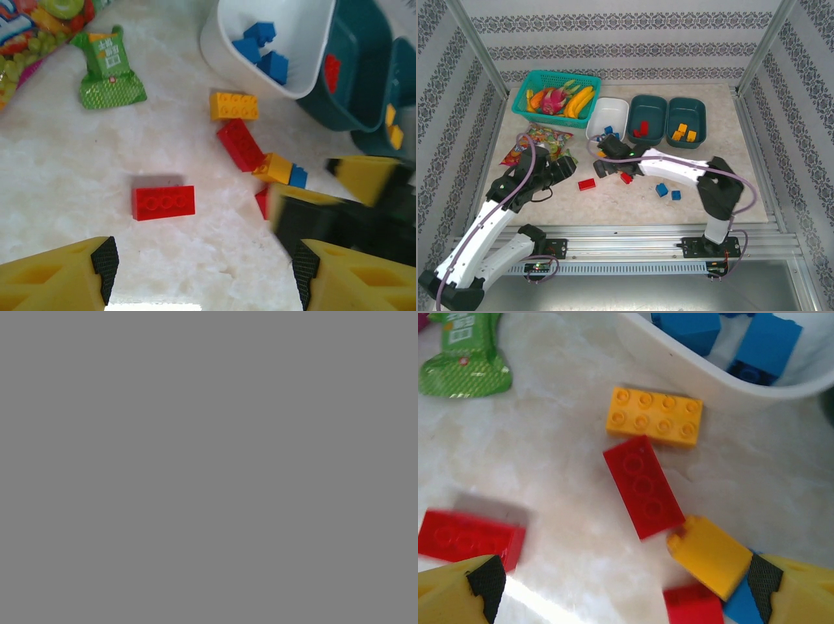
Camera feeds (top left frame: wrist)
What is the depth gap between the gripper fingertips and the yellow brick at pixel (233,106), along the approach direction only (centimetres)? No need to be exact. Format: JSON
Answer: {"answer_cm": 25}
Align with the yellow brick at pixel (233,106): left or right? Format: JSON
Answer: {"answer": "right"}
